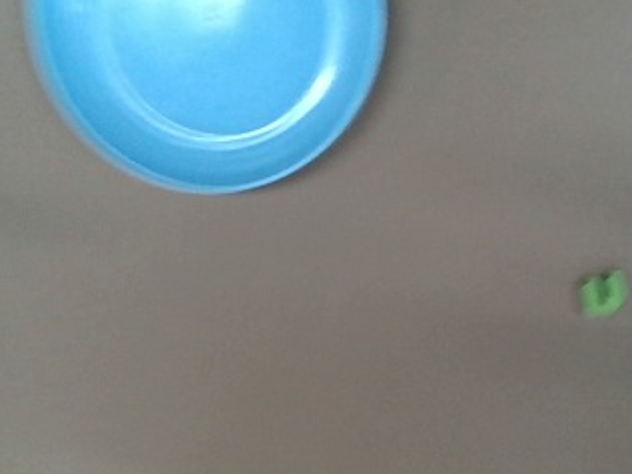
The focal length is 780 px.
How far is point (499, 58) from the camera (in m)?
0.455
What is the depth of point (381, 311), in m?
0.500
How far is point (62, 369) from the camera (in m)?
0.519
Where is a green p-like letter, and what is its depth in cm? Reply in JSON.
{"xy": [601, 293], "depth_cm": 49.1}
